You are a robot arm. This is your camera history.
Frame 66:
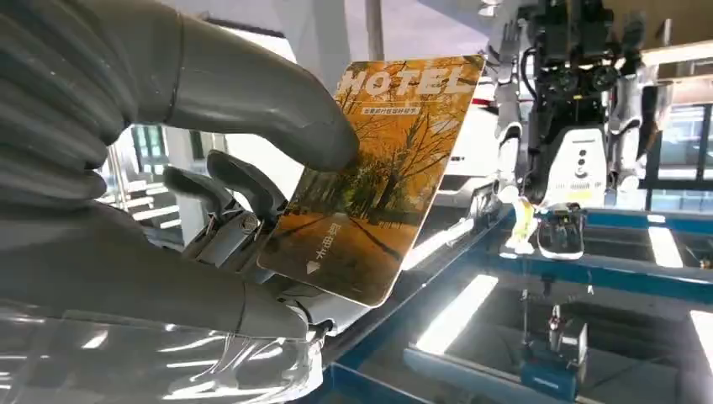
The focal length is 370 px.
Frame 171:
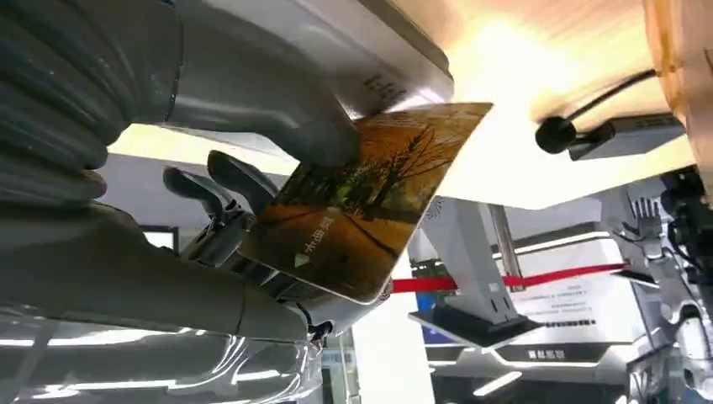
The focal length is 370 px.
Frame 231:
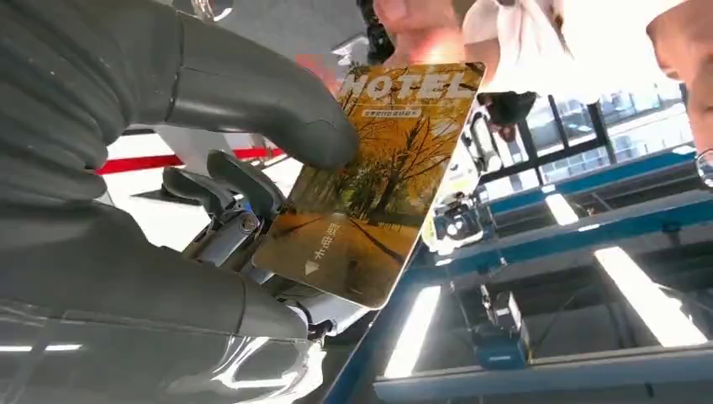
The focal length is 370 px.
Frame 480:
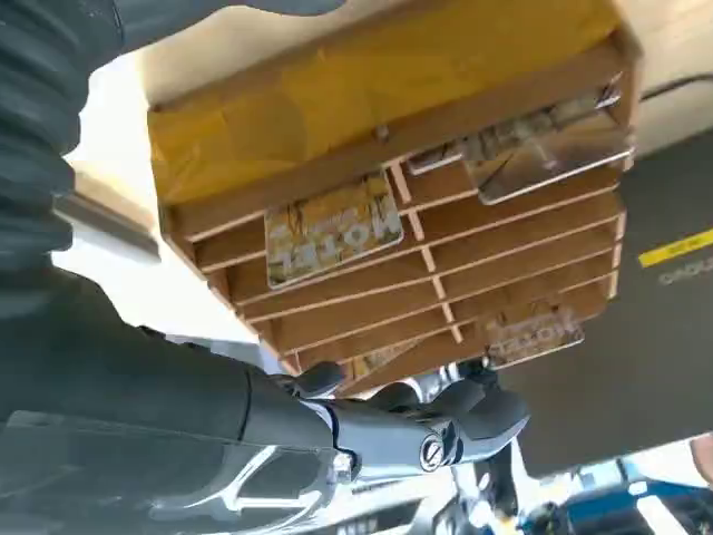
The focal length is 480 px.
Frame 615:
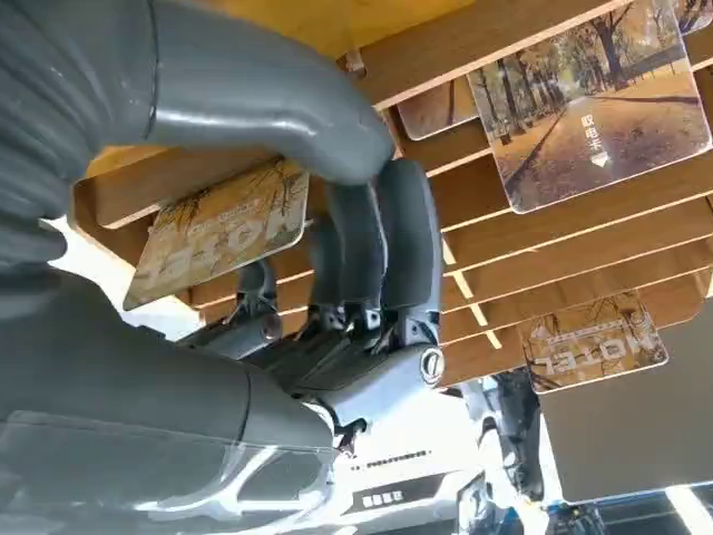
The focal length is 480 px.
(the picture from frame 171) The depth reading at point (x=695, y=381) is 5 ft.
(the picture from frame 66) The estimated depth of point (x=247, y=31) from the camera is 11 ft.
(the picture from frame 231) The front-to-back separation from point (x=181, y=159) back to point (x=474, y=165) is 2 ft.
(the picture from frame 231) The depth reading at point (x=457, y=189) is 6 ft.
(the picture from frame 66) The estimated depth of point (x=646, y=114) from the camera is 6 ft.
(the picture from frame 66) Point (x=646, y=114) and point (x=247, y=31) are 10 ft apart.
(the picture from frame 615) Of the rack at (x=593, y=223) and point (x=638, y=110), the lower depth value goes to point (x=638, y=110).
